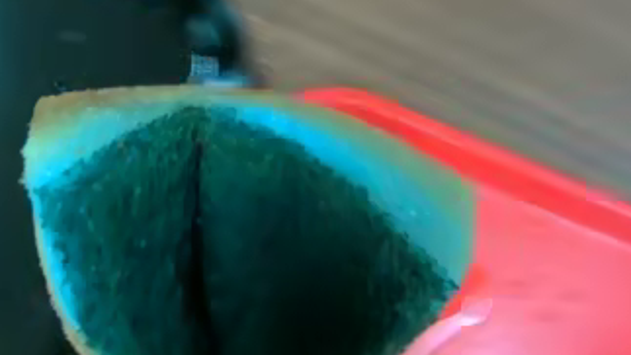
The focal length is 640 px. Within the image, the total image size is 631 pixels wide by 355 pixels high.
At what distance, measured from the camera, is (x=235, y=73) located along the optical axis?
0.256 metres

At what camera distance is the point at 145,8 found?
24.1 centimetres

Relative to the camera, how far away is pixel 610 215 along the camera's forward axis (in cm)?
31.8

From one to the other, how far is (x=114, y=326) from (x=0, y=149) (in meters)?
0.188

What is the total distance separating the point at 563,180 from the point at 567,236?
2.7 cm

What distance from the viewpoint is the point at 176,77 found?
0.247 meters

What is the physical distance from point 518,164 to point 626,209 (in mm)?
60

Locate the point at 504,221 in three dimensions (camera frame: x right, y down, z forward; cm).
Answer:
(8.3, 2.0, 30.2)

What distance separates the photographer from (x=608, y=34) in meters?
0.311

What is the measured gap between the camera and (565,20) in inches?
11.94

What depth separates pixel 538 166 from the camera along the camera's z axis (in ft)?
0.999

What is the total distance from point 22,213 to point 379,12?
168 mm

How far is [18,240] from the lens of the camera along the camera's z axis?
0.766ft

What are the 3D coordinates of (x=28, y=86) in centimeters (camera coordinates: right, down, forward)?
(-11.0, -3.5, 23.0)
